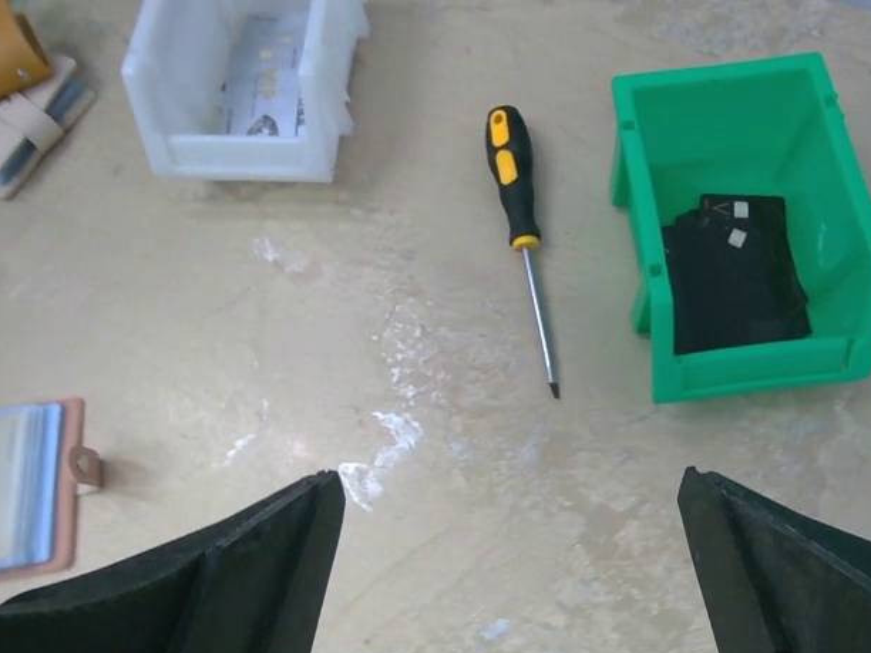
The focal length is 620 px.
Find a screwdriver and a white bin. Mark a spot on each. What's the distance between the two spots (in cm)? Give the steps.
Screwdriver: pixel (507, 135), depth ~ 40.1 cm
White bin: pixel (180, 67), depth ~ 40.8 cm
Offset across the image ~ 22.4 cm
Depth offset = 40.8 - 40.1 = 0.7 cm
Straight-line distance = sqrt(offset across the image**2 + depth offset**2) = sqrt(22.4**2 + 0.7**2) = 22.4 cm
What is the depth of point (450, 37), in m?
0.469
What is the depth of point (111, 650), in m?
0.065
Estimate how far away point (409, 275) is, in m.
0.405
